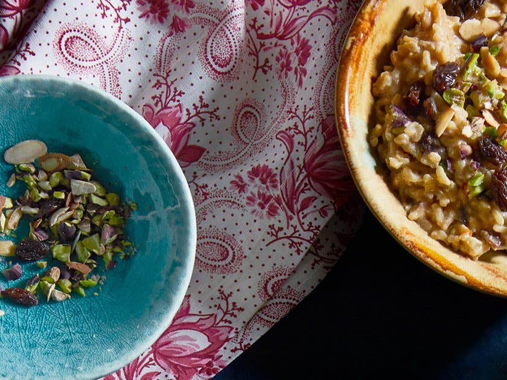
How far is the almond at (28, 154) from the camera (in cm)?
61.6
